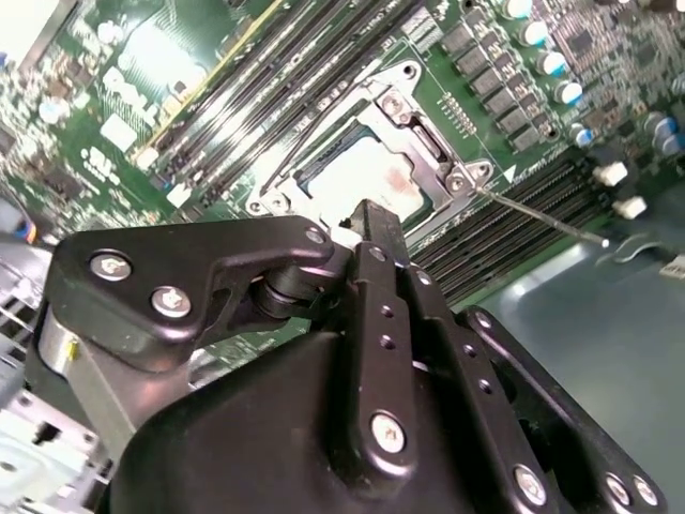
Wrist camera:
Depth estimate for pixel x=543, y=259, please. Report lengths in millimeters. Roughly 217 millimetres from the viewpoint.
Need depth of pixel x=20, y=181 from the camera. Report lengths in millimeters. Roughly 209 millimetres from the viewpoint.
How far off is pixel x=680, y=402 from whoever took this picture in millimeters? Its depth is about 139 millimetres.
Give me the depth of pixel x=289, y=32. Report lengths in millimeters. Approximately 168 millimetres.
In terms of distance to the camera, which is greater: pixel x=232, y=142 or pixel x=636, y=485? Pixel x=232, y=142 is more distant.
If you measured straight from pixel x=289, y=32 to pixel x=20, y=181 with a ruler, what would you get in millimeters? roughly 154 millimetres
how far away is pixel x=377, y=126 from the camera in this shot
Report lengths in millimeters. 180 millimetres, roughly.
